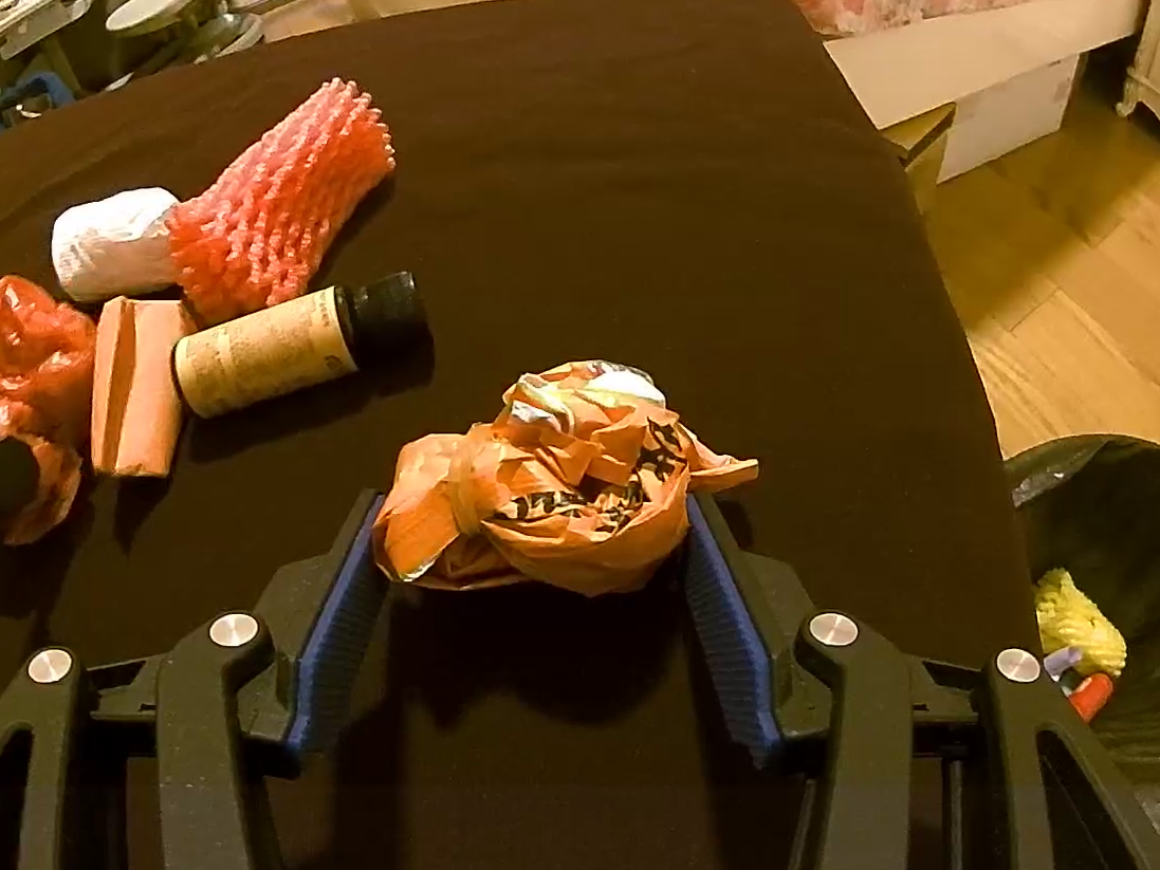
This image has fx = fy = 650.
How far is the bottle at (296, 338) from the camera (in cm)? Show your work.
Real size ≈ 2.2 cm
Endpoints: (285, 303), (312, 384)
Apparent size = sqrt((312 - 285)^2 + (384 - 303)^2) = 85 px
Depth = focal length * real size / apparent size = 650 * 2.2 / 85 = 16.8 cm
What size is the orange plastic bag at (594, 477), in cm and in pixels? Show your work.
Real size ≈ 6.2 cm
Endpoints: (395, 470), (739, 483)
Apparent size = sqrt((739 - 395)^2 + (483 - 470)^2) = 344 px
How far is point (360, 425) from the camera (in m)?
0.157
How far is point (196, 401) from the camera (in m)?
0.152
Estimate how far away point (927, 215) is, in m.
0.984
